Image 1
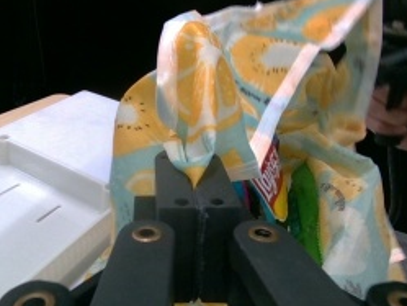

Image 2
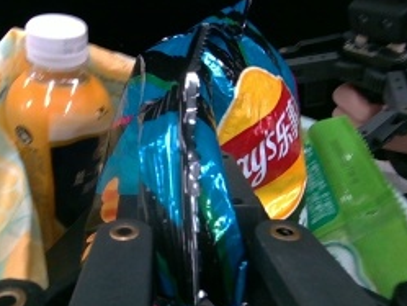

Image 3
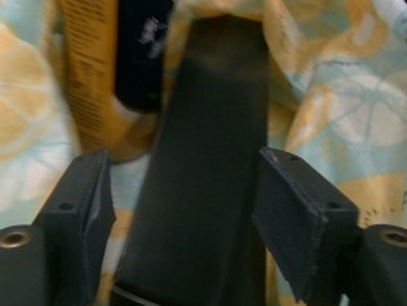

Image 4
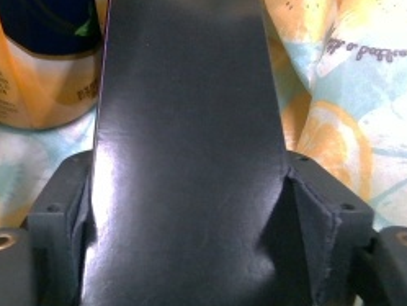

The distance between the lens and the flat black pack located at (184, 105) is 9.7 centimeters.
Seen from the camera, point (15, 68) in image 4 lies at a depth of 11.3 centimeters.
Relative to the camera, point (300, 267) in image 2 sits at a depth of 6.4 centimeters.
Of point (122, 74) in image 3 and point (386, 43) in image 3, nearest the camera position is point (122, 74) in image 3.
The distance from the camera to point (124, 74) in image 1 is 142.7 centimeters.
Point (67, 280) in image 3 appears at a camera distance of 7.2 centimeters.
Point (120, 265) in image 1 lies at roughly 6.1 centimeters from the camera.
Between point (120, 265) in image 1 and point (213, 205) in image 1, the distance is 2.7 centimeters.
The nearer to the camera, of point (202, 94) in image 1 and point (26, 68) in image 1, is point (202, 94) in image 1.
